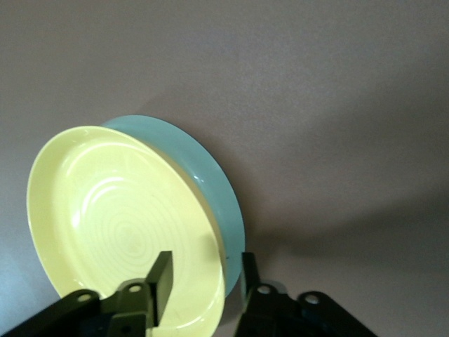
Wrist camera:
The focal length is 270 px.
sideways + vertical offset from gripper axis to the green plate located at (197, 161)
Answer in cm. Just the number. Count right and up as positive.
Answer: [-0.9, 6.1]
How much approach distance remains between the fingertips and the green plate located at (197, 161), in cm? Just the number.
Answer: 3.6
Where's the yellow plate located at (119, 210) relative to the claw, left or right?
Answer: left
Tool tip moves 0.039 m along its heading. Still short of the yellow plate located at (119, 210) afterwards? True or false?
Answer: True
